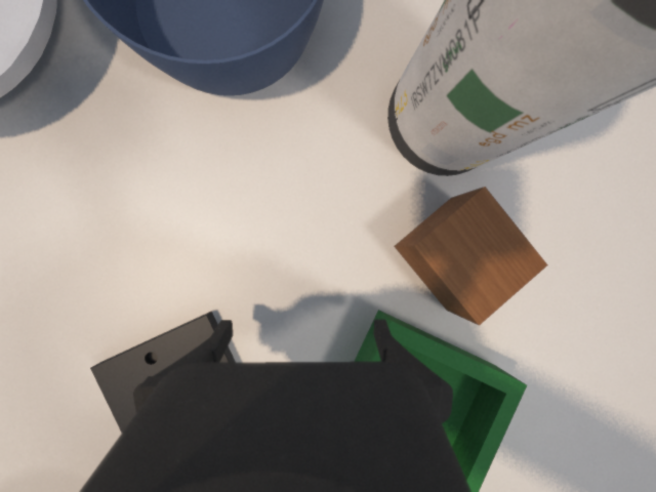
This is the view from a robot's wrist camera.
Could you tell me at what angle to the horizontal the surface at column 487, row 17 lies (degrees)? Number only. 90
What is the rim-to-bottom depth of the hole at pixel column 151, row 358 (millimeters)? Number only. 5
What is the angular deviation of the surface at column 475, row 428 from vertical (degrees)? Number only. 0
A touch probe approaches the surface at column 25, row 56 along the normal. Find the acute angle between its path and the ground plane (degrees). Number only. 15
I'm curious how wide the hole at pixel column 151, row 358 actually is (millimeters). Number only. 7
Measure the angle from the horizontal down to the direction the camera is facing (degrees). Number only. 86
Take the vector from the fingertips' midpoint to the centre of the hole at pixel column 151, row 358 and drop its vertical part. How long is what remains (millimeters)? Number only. 81
